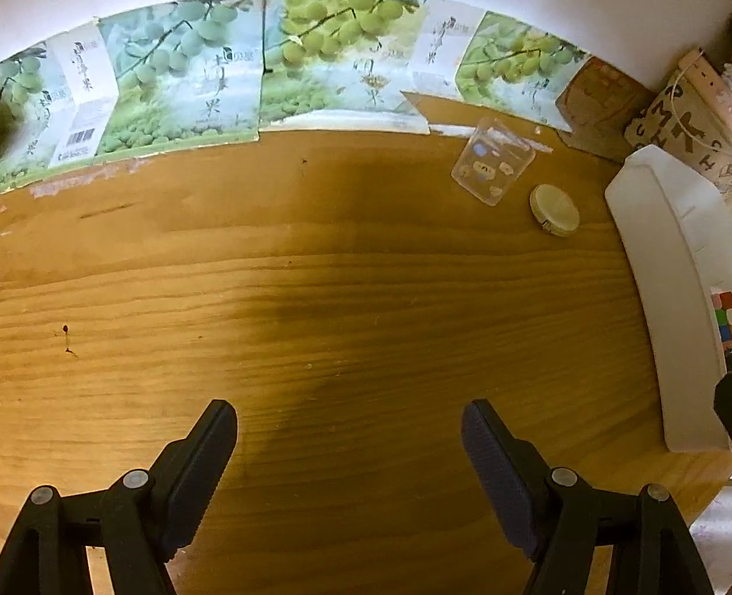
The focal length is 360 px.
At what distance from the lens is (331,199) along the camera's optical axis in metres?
0.26

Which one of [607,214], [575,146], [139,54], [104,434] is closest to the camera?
[104,434]

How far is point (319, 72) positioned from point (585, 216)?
0.31 metres

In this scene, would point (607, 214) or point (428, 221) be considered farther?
point (607, 214)

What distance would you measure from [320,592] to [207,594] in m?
0.07

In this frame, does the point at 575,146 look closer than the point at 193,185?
No

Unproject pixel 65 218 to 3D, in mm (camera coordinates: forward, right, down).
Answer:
(209, -241, -68)

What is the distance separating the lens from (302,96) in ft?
0.97

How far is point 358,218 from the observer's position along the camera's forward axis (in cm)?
25.4

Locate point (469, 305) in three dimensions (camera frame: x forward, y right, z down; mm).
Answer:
(246, 73, 5)

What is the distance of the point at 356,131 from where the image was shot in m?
0.29

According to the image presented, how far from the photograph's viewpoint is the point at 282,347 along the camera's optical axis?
210 mm

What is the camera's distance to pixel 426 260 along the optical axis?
25.2 centimetres

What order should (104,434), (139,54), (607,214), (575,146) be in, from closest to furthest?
1. (104,434)
2. (139,54)
3. (607,214)
4. (575,146)

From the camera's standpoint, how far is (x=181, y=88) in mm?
276

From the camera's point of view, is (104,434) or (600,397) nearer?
(104,434)

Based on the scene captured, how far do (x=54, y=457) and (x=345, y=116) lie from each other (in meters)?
0.35

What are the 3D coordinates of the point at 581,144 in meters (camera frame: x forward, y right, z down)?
(0.362, 0.272, -0.193)

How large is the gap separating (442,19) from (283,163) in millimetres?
222

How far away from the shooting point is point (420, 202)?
0.891 feet

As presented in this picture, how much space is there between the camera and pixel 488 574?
0.582ft

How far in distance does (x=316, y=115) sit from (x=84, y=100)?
262 millimetres

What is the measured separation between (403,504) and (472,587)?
0.280 feet
